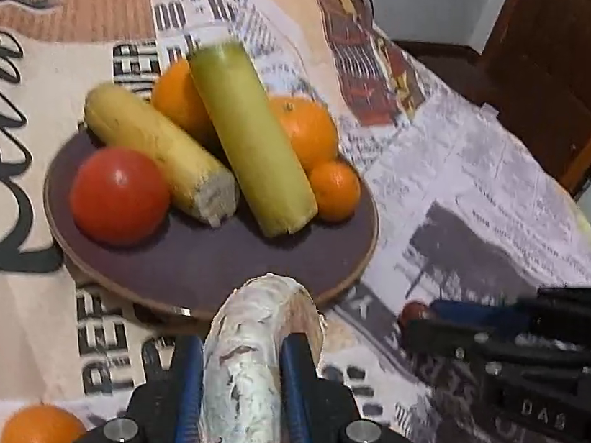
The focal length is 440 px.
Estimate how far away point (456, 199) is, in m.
0.311
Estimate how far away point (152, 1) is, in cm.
43.9
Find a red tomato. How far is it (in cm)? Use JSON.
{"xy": [118, 197], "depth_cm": 20.4}
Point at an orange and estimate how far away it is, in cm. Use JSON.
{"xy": [37, 431], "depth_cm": 13.8}
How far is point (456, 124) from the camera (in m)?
0.382
